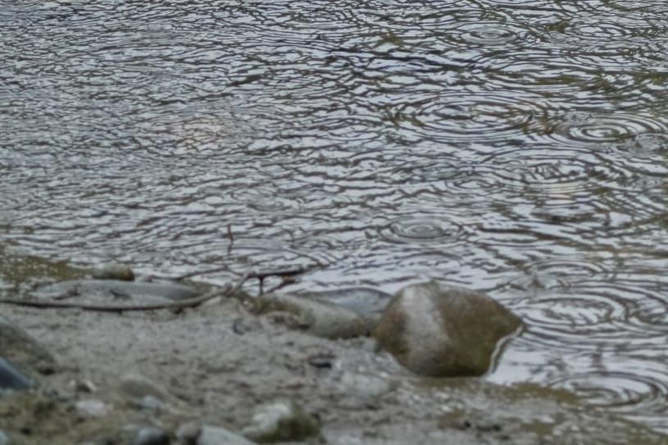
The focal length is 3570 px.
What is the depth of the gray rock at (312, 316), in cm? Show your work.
Edges: (256, 300), (369, 332)
Real span ≈ 18.3 cm
Span in the image = √((369 − 256)² + (332 − 300)²) = 117 px
Depth = focal length × real span ÷ span in the image = 3570 × 18.3 ÷ 117 = 558.4 cm
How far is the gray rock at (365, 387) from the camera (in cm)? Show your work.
Edges: (337, 381), (393, 387)
Real span ≈ 8.3 cm
Span in the image = √((393 − 337)² + (387 − 381)²) = 56 px
Depth = focal length × real span ÷ span in the image = 3570 × 8.3 ÷ 56 = 529.1 cm
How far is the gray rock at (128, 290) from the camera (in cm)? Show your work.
Edges: (32, 290), (206, 293)
Real span ≈ 27.3 cm
Span in the image = √((206 − 32)² + (293 − 290)²) = 174 px
Depth = focal length × real span ÷ span in the image = 3570 × 27.3 ÷ 174 = 560.1 cm
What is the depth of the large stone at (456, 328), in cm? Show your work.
Edges: (376, 326), (519, 326)
Real span ≈ 22.0 cm
Span in the image = 519 − 376 = 143 px
Depth = focal length × real span ÷ span in the image = 3570 × 22.0 ÷ 143 = 549.2 cm
